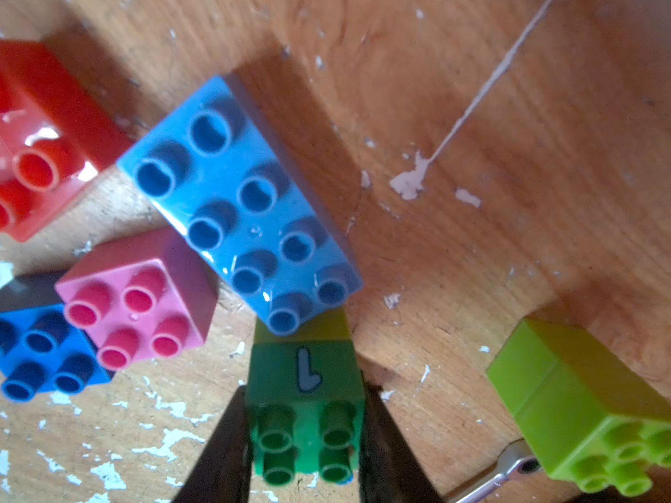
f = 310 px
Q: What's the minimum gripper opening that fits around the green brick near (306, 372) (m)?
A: approximately 0.030 metres
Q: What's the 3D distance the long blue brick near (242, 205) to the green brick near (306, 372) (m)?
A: approximately 0.047 metres
